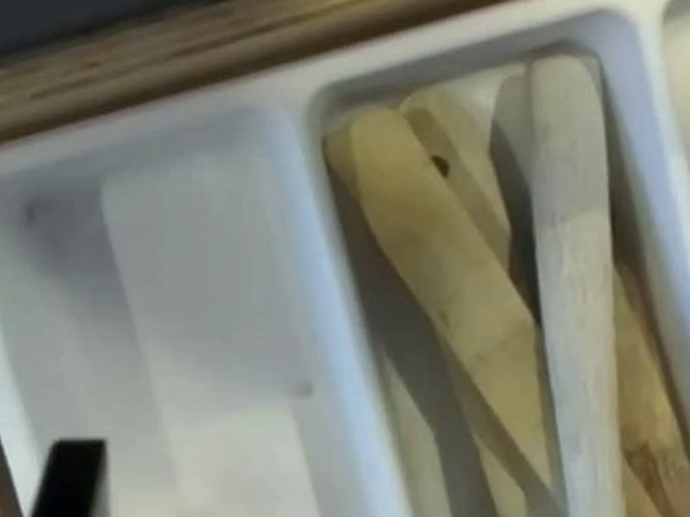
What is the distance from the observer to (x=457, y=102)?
34.6 centimetres

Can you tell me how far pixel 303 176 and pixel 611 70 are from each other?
0.286 ft

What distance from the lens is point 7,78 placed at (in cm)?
26.0

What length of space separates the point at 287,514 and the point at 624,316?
114 millimetres

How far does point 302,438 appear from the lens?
0.356m

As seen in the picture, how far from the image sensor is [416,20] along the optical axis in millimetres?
317

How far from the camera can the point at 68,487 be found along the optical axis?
0.135 m

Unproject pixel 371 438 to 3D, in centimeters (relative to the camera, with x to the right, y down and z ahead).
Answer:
(0.7, 5.1, 33.0)

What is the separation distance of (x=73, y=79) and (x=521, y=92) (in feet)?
0.451

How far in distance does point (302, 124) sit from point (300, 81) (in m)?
0.011

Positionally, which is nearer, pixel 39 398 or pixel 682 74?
pixel 39 398

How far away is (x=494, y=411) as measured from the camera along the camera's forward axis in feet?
1.076

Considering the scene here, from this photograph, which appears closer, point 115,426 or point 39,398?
point 39,398

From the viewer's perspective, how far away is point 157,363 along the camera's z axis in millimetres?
352

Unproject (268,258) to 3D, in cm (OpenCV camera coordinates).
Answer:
(-2.3, 0.0, 35.1)

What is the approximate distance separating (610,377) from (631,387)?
0.020 m

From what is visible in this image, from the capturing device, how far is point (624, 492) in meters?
0.322

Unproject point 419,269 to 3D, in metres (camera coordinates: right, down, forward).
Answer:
(0.020, 0.003, 0.330)

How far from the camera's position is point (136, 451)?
0.353m

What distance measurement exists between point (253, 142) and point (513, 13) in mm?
77
